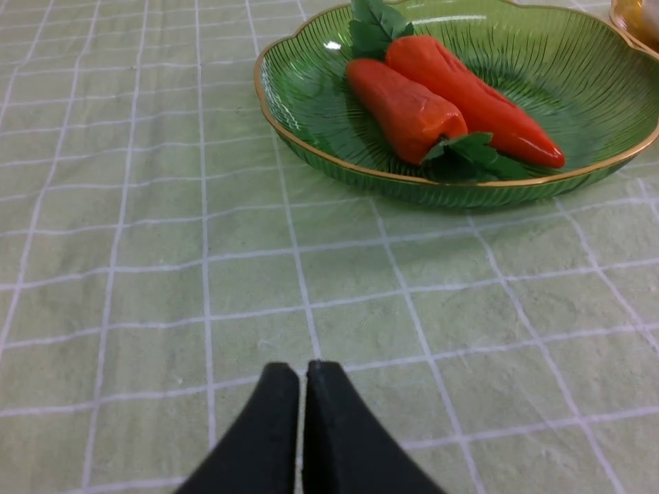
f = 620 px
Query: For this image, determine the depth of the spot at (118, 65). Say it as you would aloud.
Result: nineteen inches
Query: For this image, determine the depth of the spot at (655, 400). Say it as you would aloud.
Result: ten inches
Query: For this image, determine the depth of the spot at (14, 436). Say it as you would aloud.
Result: ten inches
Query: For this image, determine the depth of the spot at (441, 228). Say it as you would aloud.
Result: thirteen inches
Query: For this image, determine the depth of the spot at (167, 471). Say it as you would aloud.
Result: nine inches
